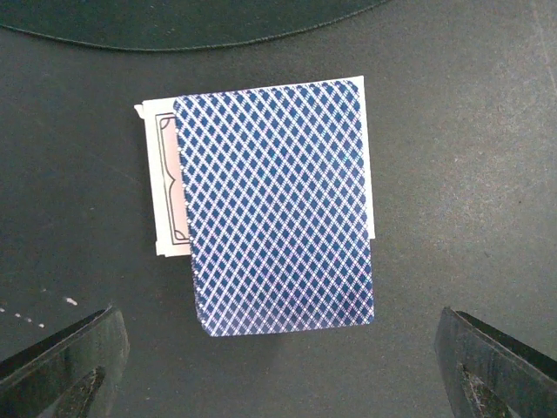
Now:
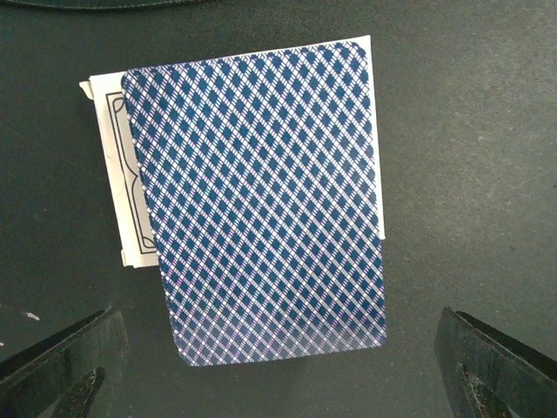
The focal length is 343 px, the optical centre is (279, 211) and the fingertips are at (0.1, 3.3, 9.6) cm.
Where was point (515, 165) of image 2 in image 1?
[486, 183]
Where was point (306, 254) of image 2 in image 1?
[309, 243]
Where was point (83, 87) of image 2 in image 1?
[137, 109]
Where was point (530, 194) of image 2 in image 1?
[499, 208]
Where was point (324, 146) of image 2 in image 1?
[325, 157]
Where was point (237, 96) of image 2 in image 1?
[260, 117]
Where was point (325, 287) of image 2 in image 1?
[324, 271]
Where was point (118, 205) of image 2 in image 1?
[157, 204]
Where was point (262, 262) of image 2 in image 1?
[274, 248]
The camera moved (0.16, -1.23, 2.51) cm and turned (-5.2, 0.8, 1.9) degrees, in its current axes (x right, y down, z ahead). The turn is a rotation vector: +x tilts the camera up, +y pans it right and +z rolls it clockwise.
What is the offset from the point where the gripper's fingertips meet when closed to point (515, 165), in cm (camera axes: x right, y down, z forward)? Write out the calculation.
In image 1: (486, 183)
Lens distortion: small
With the camera's turn undone = (486, 183) rotated by (5.2, -0.8, -1.9) degrees = (480, 145)
Disparity in x = 480 − 515 = -35 px
Pixels from centre = 480 − 279 = 201 px
Depth = (focal length × move right − pixels from centre × move ahead) ÷ disparity = (343 × 0.16 − 201 × 2.51) ÷ (-35) = (54.88 − 504.51) ÷ (-35) = -449.63 ÷ (-35) = 12.8 cm
Right of the camera = (x − centre x) × depth ÷ focal length = (515 − 279) × 12.8 ÷ 343 = 8.8 cm
Down from the camera = (y − centre y) × depth ÷ focal length = (165 − 211) × 12.8 ÷ 343 = -1.7 cm
From the fingertips = (right, down, depth) − fingertips = (8.8, -1.7, 12.8) − (0.1, 3.3, 9.6) = (8.7, -5.0, 3.2) cm
Would the fingertips close on that exact spot? no
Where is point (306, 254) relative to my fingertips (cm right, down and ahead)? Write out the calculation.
In image 1: (309, 243)
Lens distortion: small
With the camera's turn undone = (309, 243) rotated by (5.2, -0.8, -1.9) degrees = (305, 211)
Disparity in y = 211 − 254 = -43 px
Pixels from centre = 211 − 211 = 0 px
Depth = (focal length × move down − pixels from centre × move ahead) ÷ disparity = (343 × (-1.23) − 0 × 2.51) ÷ (-43) = (-421.89 − 0) ÷ (-43) = -421.89 ÷ (-43) = 9.8 cm
Right of the camera = (x − centre x) × depth ÷ focal length = (306 − 279) × 9.8 ÷ 343 = 0.8 cm
Down from the camera = (y − centre y) × depth ÷ focal length = (254 − 211) × 9.8 ÷ 343 = 1.2 cm
From the fingertips = (right, down, depth) − fingertips = (0.8, 1.2, 9.8) − (0.1, 3.3, 9.6) = (0.7, -2.1, 0.2) cm
Would the fingertips close on that exact spot? maybe
